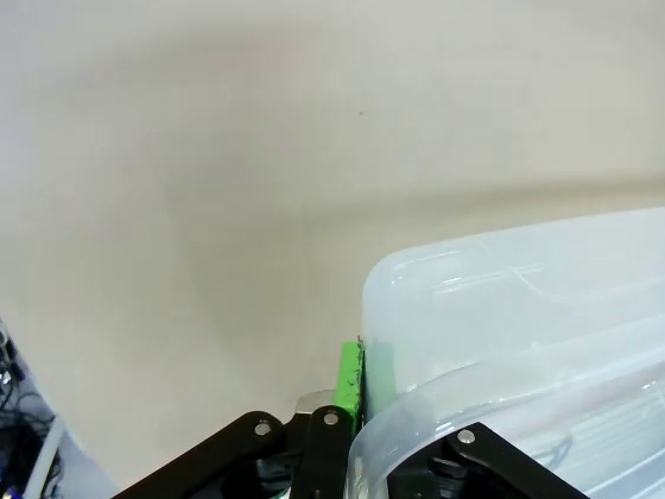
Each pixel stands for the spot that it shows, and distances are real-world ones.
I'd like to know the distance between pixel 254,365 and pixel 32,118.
I get 7.2 in.
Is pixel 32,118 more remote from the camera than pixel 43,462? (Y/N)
N
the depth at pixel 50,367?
Somewhere near 9.1 in.
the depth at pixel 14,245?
7.6 in.
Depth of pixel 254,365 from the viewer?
Estimated at 9.6 in.
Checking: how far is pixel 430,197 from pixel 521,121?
Approximately 2.4 in.
